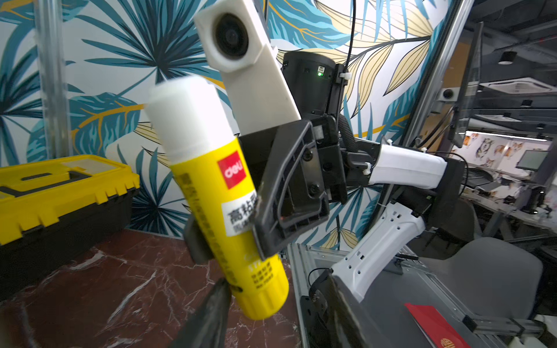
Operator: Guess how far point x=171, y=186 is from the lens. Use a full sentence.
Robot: Relative to the camera, point x=171, y=186 sits at a depth of 63 centimeters.
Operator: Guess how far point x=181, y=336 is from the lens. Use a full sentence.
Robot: Relative to the camera, point x=181, y=336 sits at a depth of 6 centimeters.
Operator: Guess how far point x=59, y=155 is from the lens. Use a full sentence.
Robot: Relative to the camera, point x=59, y=155 sits at a depth of 56 centimeters.
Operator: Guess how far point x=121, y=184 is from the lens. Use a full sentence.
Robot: Relative to the camera, point x=121, y=184 sits at a depth of 52 centimeters.
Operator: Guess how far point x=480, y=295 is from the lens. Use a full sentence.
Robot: Relative to the camera, point x=480, y=295 sits at a depth of 82 centimeters.
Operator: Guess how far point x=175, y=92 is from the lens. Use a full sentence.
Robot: Relative to the camera, point x=175, y=92 sits at a depth of 6 centimeters.
